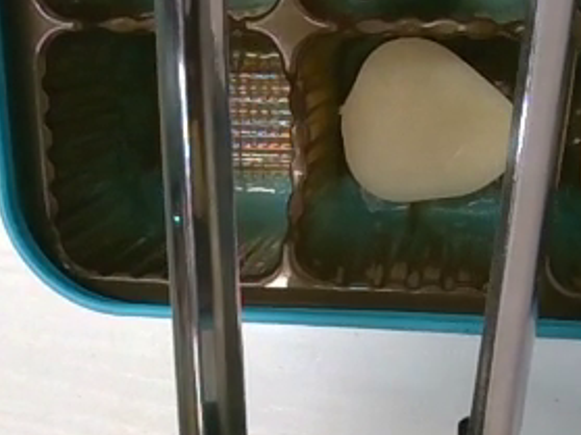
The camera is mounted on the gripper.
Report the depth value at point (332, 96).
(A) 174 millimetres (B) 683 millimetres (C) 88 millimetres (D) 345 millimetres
A
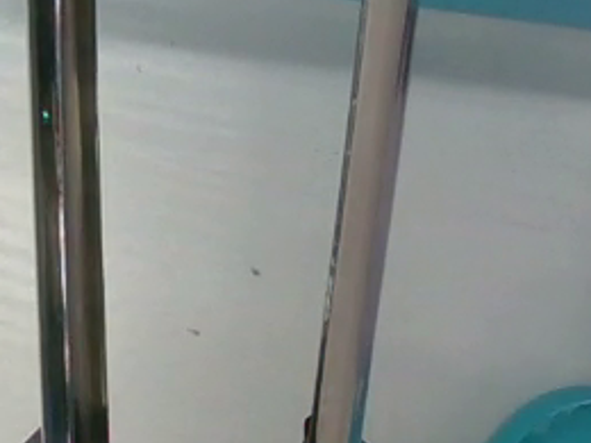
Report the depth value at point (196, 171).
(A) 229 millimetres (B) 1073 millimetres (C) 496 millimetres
A
